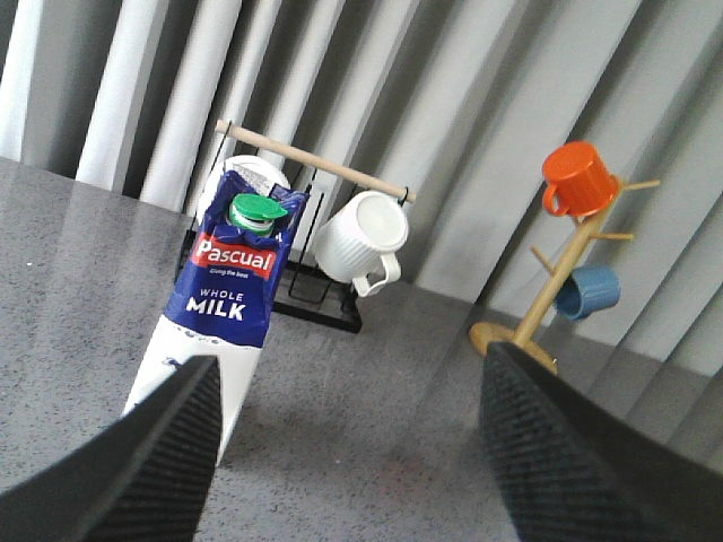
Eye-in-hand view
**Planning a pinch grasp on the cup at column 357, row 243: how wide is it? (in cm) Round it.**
Around 11 centimetres across.

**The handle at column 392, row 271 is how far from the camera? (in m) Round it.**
I'd estimate 0.60 metres.

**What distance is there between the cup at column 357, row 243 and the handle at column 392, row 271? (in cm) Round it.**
It comes to 5 centimetres.

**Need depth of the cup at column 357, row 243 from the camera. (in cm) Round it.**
The depth is 59 centimetres.

